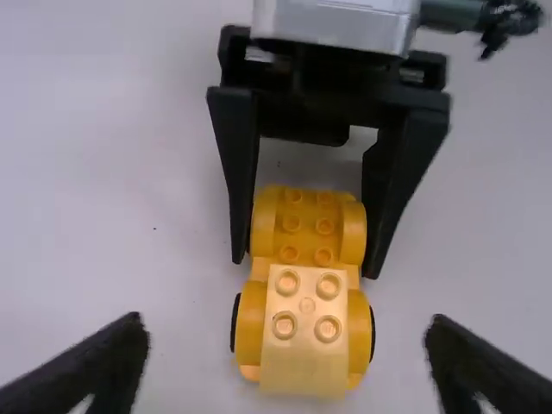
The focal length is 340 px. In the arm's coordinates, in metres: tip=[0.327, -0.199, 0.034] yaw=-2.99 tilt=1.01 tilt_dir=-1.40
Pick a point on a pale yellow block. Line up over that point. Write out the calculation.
Pale yellow block: at (305, 334)
Where the gripper would land: (288, 353)
Error right in the image ≈ 0.007 m
Error up in the image ≈ 0.006 m
Image right, in the arm's axes = (cos(yaw), sin(yaw)) = (cos(-2.99), sin(-2.99)) = (-0.989, -0.151)
Image up, in the arm's axes = (-sin(yaw), cos(yaw)) = (0.151, -0.989)
Move = error right * image right + error up * image up = 0.007 * (-0.989, -0.151) + 0.006 * (0.151, -0.989) = (-0.006, -0.007) m
New position = tip + move = (0.327, -0.199) + (-0.006, -0.007) = (0.321, -0.206) m
Length of the move = sqrt((-0.006)^2 + (-0.007)^2) = 0.009 m
Already lined up (within 0.02 m)? 0.009 < 0.02, so yes
